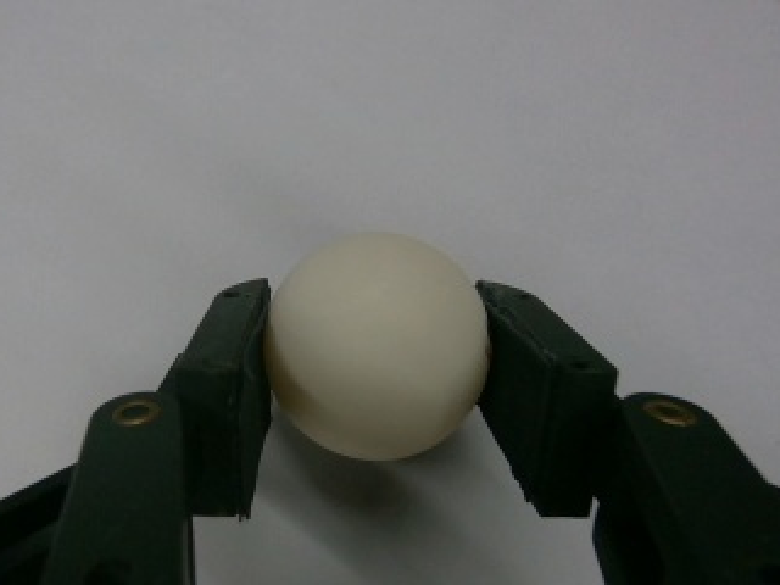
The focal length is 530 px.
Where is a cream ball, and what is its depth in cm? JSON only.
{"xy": [374, 342], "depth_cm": 7.1}
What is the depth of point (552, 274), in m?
0.132
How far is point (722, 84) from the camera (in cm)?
16.8
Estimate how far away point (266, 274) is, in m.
0.126
